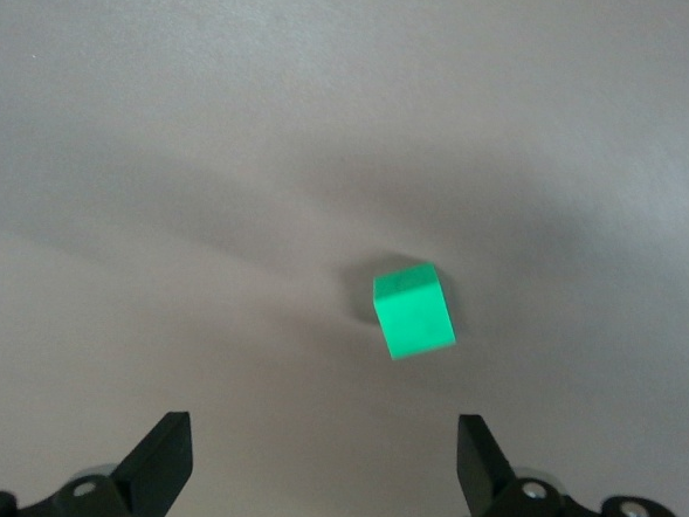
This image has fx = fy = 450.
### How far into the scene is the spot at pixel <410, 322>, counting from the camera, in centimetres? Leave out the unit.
22.3

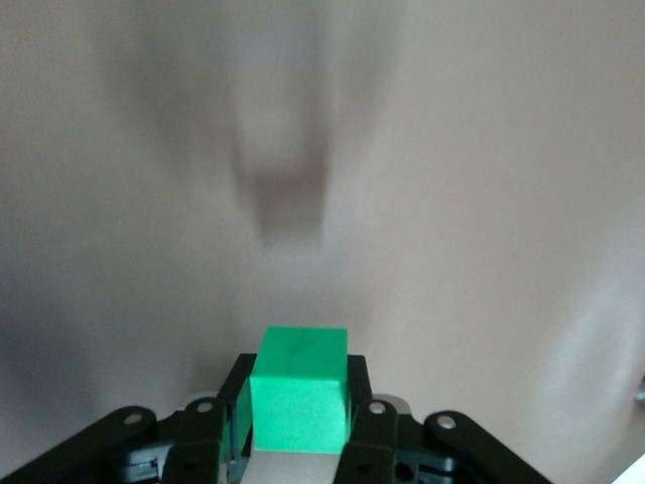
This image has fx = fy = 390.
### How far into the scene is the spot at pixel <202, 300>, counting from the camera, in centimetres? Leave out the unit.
26.2

